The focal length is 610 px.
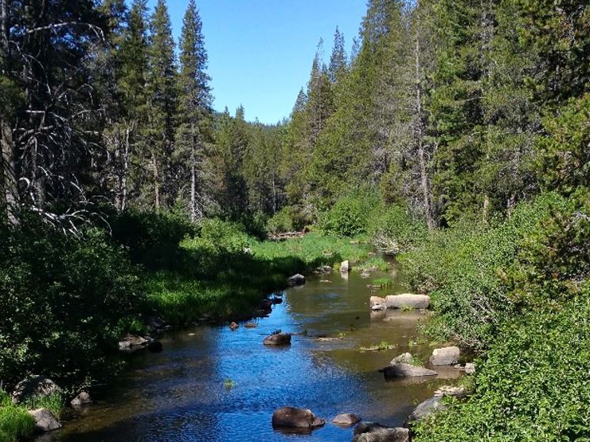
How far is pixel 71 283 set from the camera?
61.3 ft

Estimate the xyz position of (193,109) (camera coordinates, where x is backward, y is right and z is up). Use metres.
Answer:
(-52.21, -8.73, 9.63)

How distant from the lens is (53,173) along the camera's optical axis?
24984 mm

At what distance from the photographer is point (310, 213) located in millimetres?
79262

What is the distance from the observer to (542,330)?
967 cm

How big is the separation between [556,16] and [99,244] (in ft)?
53.5

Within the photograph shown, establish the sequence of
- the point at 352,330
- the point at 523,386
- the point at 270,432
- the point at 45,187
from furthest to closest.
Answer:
the point at 45,187 > the point at 352,330 > the point at 270,432 > the point at 523,386

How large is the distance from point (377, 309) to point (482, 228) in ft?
22.2

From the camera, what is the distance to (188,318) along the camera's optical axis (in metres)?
27.3

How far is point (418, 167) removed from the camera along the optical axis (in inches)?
1796

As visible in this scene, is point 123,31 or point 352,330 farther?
point 123,31

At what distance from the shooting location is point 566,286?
11729 millimetres

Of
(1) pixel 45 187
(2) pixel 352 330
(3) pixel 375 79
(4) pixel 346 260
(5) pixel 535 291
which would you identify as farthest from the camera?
(3) pixel 375 79

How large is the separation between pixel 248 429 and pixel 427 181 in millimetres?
32756

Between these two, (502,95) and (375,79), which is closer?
(502,95)

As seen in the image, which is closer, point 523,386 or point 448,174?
point 523,386

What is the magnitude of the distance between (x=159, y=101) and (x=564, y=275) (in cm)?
4956

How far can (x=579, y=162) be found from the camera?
472 inches

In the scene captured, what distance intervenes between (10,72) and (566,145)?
1772 cm

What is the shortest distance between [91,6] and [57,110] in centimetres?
808

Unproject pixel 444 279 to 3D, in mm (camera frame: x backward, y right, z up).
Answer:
(-23414, 5779, -2275)

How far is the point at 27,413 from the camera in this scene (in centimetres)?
1455

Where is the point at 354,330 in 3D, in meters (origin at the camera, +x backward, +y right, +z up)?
(-24.88, 2.45, -4.48)
